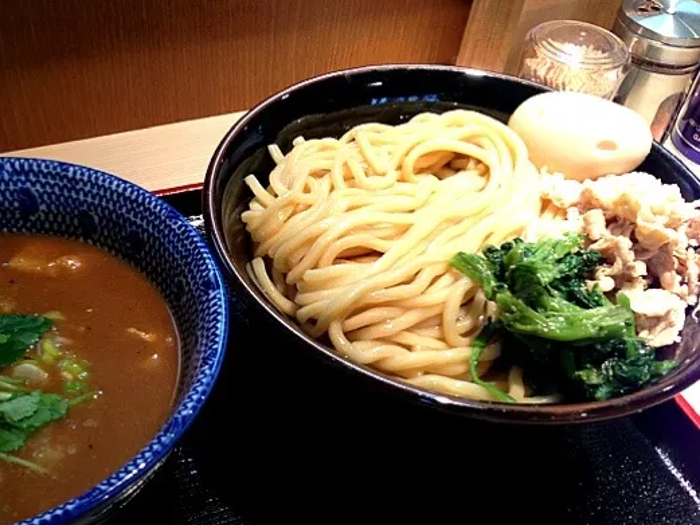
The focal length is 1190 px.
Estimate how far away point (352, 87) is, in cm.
51.2
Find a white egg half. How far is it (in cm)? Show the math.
Pixel: (581, 134)
Edges: (509, 120), (650, 148)
Span in the image = sqrt((650 - 509)**2 + (148 - 120)**2) = 144 px
Real span ~ 5.9 cm
Depth = focal length * real span / span in the image = 1190 * 5.9 / 144 = 48.8 cm
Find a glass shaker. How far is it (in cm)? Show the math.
Pixel: (574, 58)
Edges: (521, 49), (626, 67)
Span in the image = sqrt((626 - 521)**2 + (67 - 49)**2) = 107 px
Real span ~ 5.3 cm
Depth = focal length * real span / span in the image = 1190 * 5.3 / 107 = 58.9 cm
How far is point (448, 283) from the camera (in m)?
0.453
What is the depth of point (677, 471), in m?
0.446
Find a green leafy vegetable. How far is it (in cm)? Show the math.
Pixel: (559, 318)
Edges: (460, 254), (642, 386)
Span in the image = sqrt((642 - 460)**2 + (386 - 254)**2) = 225 px
Real span ~ 8.0 cm
Depth = focal length * real span / span in the image = 1190 * 8.0 / 225 = 42.3 cm
